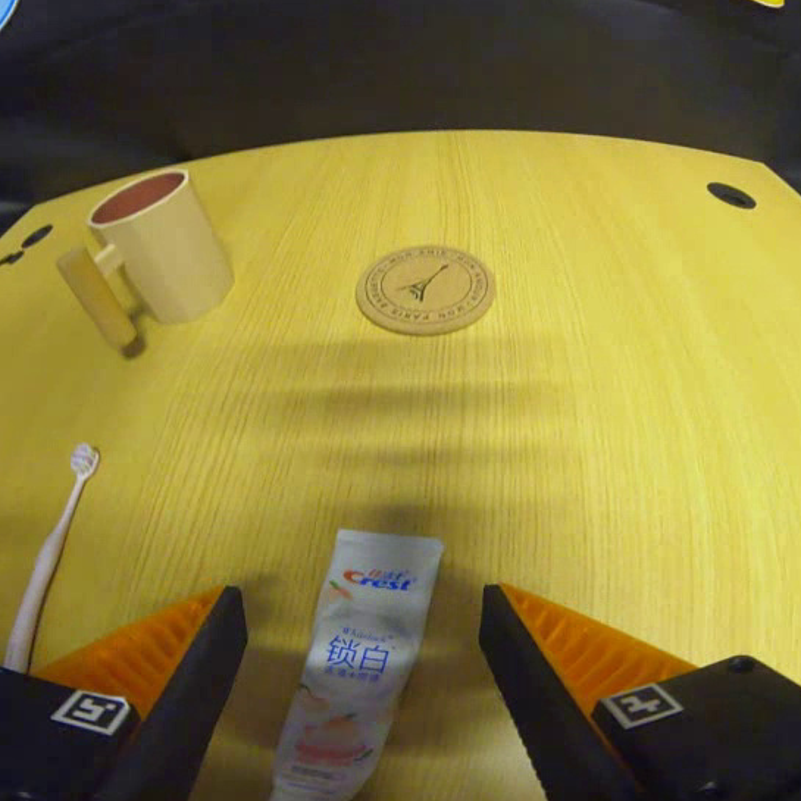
Any idea how wide the round coaster near (x=428, y=287) is, in centimeters? Return JSON. -> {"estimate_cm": 9.0}
Now find how far the round coaster near (x=428, y=287) is from the cup near (x=153, y=231). I need it in centimeters. Return JSON. -> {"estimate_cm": 18.5}
How far is the cup near (x=153, y=231) from where the picture was taken, in centimeters? Return JSON. -> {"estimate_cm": 27.0}
